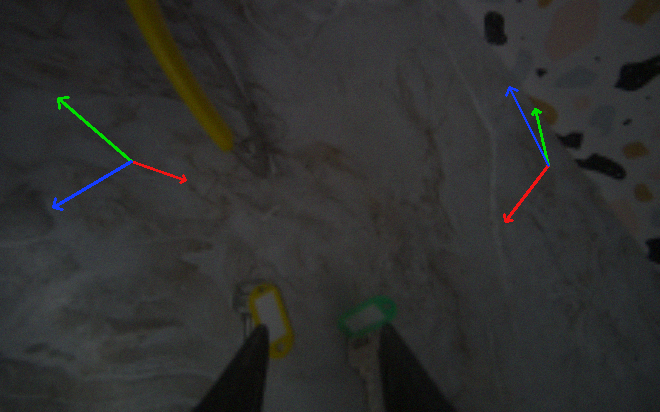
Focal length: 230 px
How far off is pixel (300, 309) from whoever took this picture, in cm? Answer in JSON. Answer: {"answer_cm": 17.6}
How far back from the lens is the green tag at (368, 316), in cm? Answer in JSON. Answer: {"answer_cm": 16.8}
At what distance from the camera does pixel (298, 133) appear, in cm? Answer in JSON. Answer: {"answer_cm": 21.2}
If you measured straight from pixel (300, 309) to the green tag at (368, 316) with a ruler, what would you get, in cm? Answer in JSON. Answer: {"answer_cm": 5.1}
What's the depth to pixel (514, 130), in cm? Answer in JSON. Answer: {"answer_cm": 30.7}
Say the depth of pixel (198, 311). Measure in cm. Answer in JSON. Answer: {"answer_cm": 15.7}
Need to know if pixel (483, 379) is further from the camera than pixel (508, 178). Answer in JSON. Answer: {"answer": false}
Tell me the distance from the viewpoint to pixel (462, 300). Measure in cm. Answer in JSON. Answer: {"answer_cm": 21.8}
